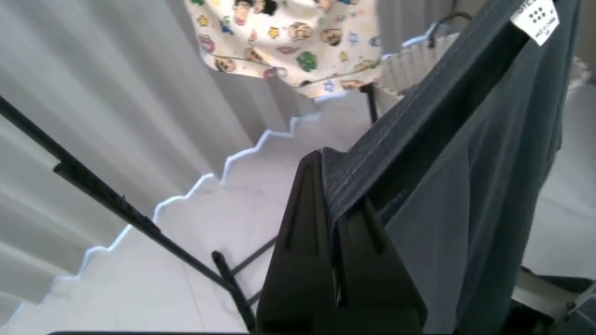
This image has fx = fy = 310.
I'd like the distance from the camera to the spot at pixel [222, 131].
4.7 feet
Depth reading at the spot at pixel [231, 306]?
3.5 feet
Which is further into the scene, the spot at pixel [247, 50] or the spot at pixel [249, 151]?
The spot at pixel [249, 151]
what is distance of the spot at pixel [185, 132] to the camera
4.4 feet
